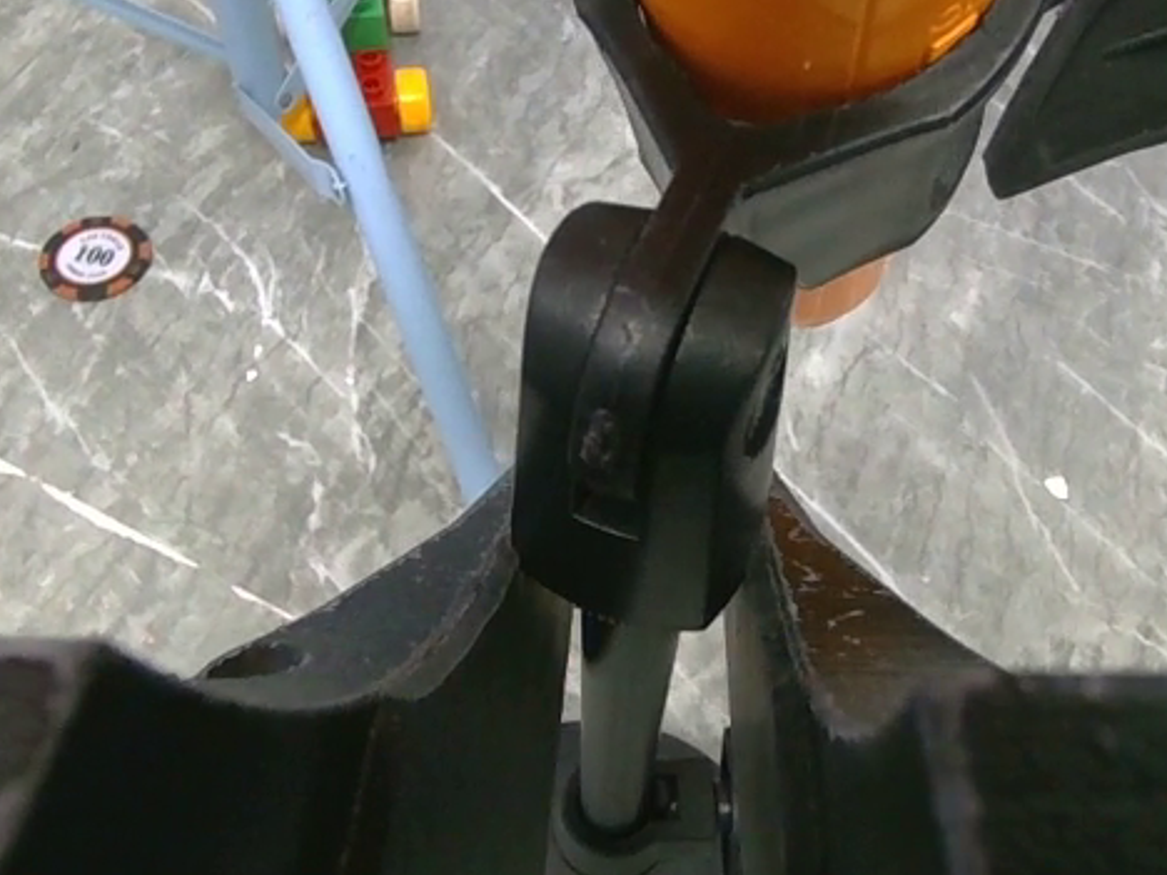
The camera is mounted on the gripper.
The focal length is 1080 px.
Wider than 8.6 cm? I mean the poker chip.
(A) Yes (B) No
(B)
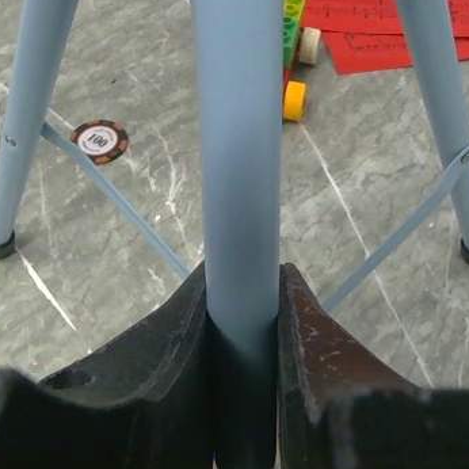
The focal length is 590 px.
Wider than 2 cm? I mean the round chip @ (99, 136).
(A) Yes (B) No
(A)
